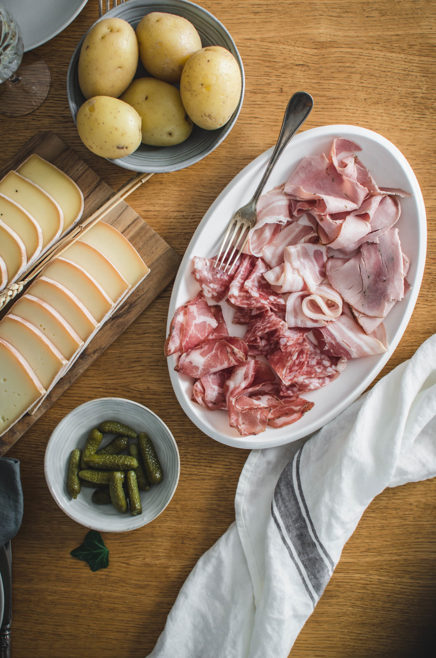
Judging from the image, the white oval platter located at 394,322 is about 340mm long.
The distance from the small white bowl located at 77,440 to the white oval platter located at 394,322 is 342mm.
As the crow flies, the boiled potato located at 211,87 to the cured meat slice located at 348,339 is 268mm.
